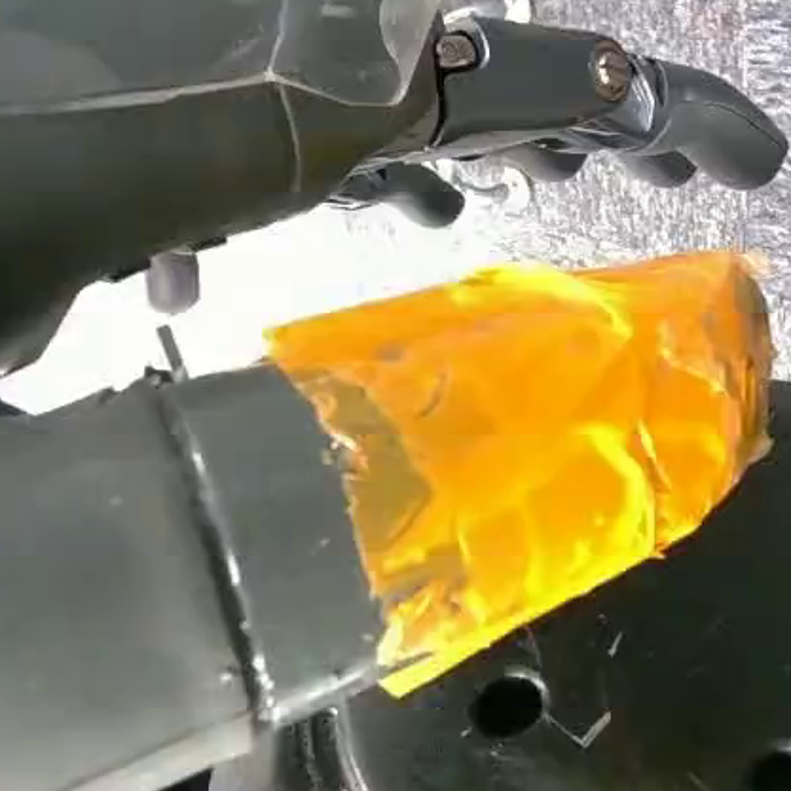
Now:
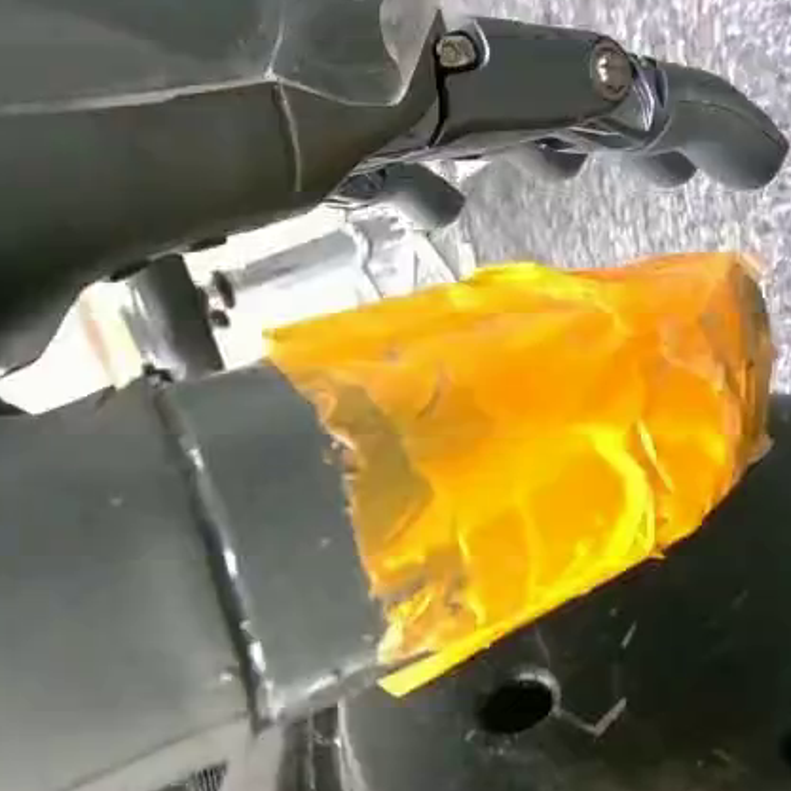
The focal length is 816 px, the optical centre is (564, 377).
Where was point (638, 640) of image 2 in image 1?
[623, 649]
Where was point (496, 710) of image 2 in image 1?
[488, 707]
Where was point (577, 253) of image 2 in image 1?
hidden
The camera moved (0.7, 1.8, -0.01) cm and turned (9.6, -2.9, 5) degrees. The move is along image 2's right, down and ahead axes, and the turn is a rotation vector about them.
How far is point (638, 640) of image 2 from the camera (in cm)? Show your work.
Same point in image 1: (623, 649)
Lens distortion: small
Without the rotation = (623, 649) rotated by (-9.6, 2.9, -5) degrees = (702, 805)
Shift in y = 805 - 640 = 165 px
Pixels from centre = 805 - 377 = 428 px
Depth = (focal length * move down - pixels from centre * move ahead) / shift = (816 * 1.8 - 428 * (-0.01)) / 165 = (1468.8 - (-4.28)) / 165 = 1473.08 / 165 = 8.9 cm
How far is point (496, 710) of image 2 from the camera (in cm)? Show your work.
Same point in image 1: (488, 707)
Lens distortion: small
Without the rotation = (488, 707) rotated by (-9.6, 2.9, -5) degrees = (562, 882)
Shift in y = 882 - 710 = 172 px
Pixels from centre = 882 - 377 = 505 px
Depth = (focal length * move down - pixels from centre * move ahead) / shift = (816 * 1.8 - 505 * (-0.01)) / 172 = (1468.8 - (-5.05)) / 172 = 1473.85 / 172 = 8.6 cm
